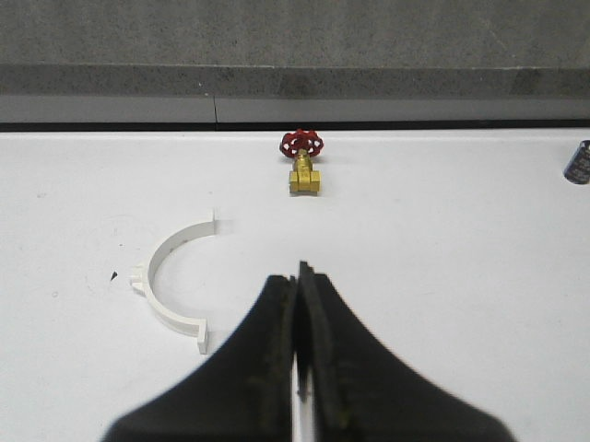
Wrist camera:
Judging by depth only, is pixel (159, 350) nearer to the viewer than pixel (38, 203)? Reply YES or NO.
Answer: YES
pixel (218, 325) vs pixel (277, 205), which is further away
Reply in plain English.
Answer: Between pixel (218, 325) and pixel (277, 205), the object deeper in the scene is pixel (277, 205).
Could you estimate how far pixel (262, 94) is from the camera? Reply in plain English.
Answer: The range from the camera to pixel (262, 94) is 0.552 meters.
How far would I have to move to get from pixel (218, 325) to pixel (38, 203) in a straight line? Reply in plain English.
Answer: The vector from pixel (218, 325) to pixel (38, 203) has a length of 0.254 meters.
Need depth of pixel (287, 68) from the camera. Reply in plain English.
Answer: Judging by eye, pixel (287, 68) is 0.527 meters from the camera.
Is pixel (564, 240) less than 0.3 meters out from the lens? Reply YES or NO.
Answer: NO
